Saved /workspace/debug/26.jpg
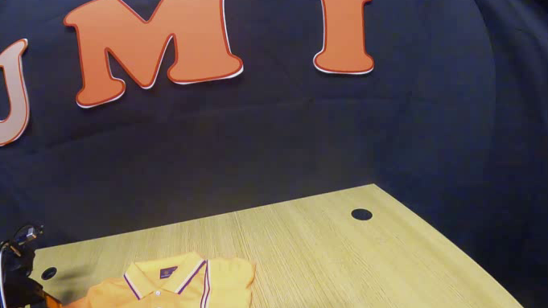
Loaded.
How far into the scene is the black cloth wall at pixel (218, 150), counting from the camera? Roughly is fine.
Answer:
The depth at the black cloth wall at pixel (218, 150) is 22 inches.
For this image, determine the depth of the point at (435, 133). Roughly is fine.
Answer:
From the viewpoint of this photo, the point at (435, 133) is 27 inches away.
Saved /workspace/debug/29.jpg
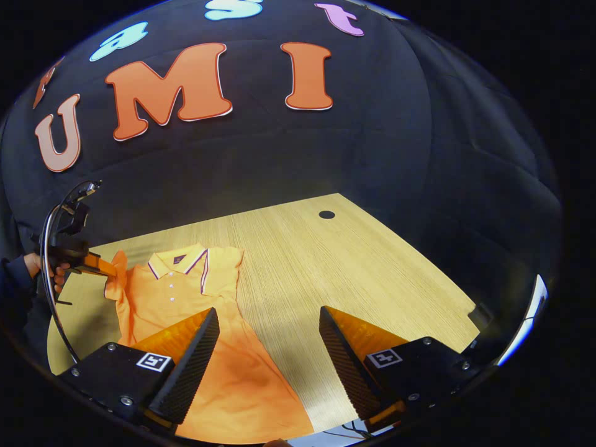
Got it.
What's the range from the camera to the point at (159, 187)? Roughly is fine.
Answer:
The point at (159, 187) is at a depth of 19 inches.
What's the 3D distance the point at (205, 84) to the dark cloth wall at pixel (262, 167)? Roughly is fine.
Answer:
Taking depth into account, the point at (205, 84) and the dark cloth wall at pixel (262, 167) are 13 inches apart.
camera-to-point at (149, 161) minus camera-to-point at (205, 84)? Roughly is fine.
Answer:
Relative to the camera, the point at (149, 161) is deeper than the point at (205, 84) by 3 inches.
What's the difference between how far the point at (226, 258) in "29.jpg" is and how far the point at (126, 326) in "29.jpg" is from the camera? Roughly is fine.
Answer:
From the camera, the point at (226, 258) in "29.jpg" is more distant than the point at (126, 326) in "29.jpg" by 8 inches.
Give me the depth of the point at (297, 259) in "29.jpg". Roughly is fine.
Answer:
The distance from the camera to the point at (297, 259) in "29.jpg" is 18 inches.
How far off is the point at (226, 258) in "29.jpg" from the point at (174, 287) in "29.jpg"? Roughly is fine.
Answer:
From the point at (174, 287) in "29.jpg" to the point at (226, 258) in "29.jpg" it is 6 inches.
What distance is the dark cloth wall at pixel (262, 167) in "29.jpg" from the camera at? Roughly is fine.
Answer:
The picture puts the dark cloth wall at pixel (262, 167) in "29.jpg" at a depth of 23 inches.
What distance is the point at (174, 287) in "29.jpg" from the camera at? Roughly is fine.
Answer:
Along the camera's viewing axis, the point at (174, 287) in "29.jpg" is 14 inches out.
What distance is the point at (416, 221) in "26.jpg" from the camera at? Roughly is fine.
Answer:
The distance from the camera to the point at (416, 221) in "26.jpg" is 21 inches.
